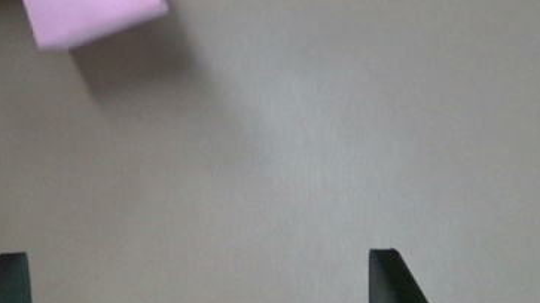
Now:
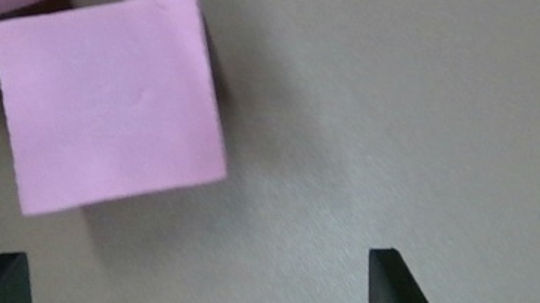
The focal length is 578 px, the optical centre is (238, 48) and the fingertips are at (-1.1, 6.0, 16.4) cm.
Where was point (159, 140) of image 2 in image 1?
out of view
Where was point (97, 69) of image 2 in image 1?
out of view
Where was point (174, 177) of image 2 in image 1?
[129, 8]
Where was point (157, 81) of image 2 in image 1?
out of view
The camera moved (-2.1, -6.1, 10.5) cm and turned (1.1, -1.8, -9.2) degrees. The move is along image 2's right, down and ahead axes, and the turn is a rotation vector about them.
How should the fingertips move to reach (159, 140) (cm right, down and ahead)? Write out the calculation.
Match in image 1: out of view, so can't triangulate
Estimated depth ≈ 17.5 cm
Right of the camera = (x - centre x) · depth / focal length = (159 - 238) · 17.5 / 578 = -2.4 cm
Down from the camera = (y - centre y) · depth / focal length = (140 - 48) · 17.5 / 578 = 2.8 cm
From the fingertips = (right, down, depth) - fingertips = (-2.4, 2.8, 17.5) - (-1.1, 6.0, 16.4) = (-1.3, -3.2, 1.1) cm
Is that point where the fingertips would close? no
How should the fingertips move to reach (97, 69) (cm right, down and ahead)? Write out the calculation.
Match in image 1: out of view, so can't triangulate
Estimated depth ≈ 17.4 cm
Right of the camera = (x - centre x) · depth / focal length = (97 - 238) · 17.4 / 578 = -4.2 cm
Down from the camera = (y - centre y) · depth / focal length = (69 - 48) · 17.4 / 578 = 0.6 cm
From the fingertips = (right, down, depth) - fingertips = (-4.2, 0.6, 17.4) - (-1.1, 6.0, 16.4) = (-3.1, -5.4, 1.0) cm
Is that point where the fingertips would close? no
